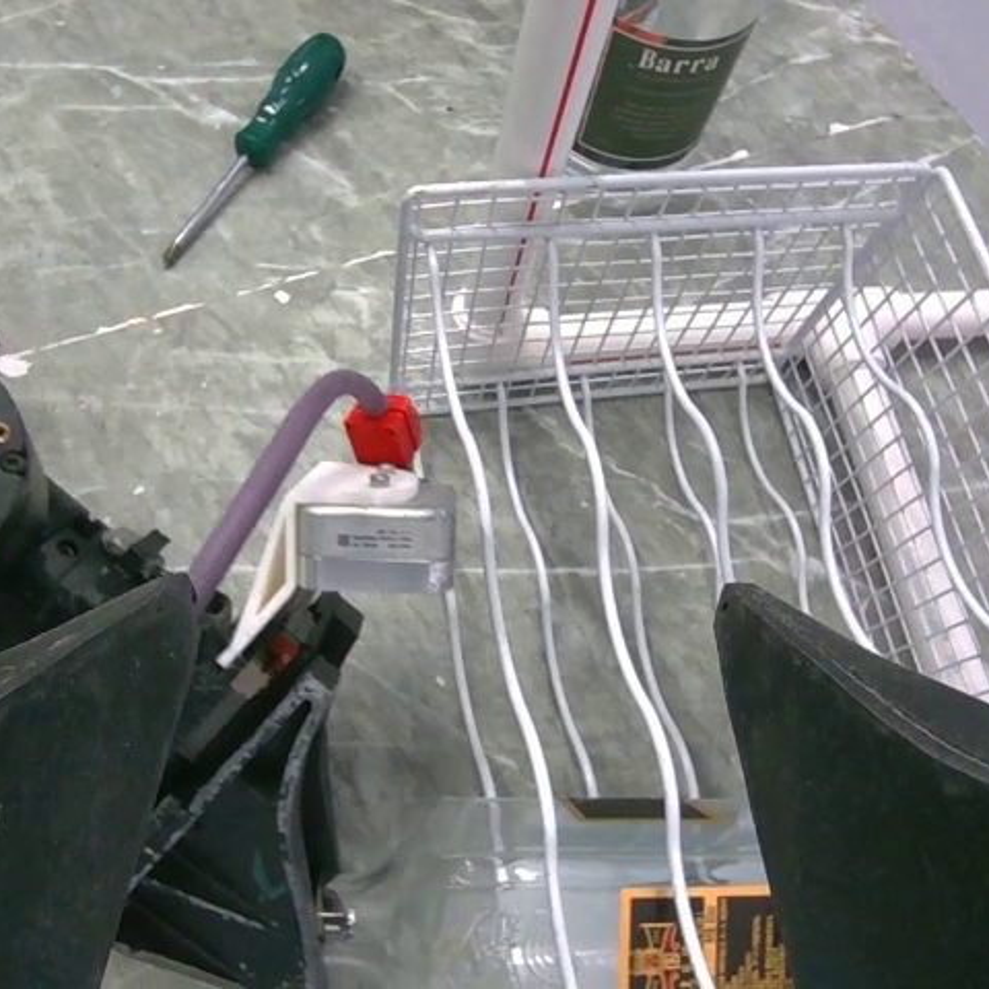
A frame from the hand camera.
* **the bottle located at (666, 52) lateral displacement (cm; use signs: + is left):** -8.5
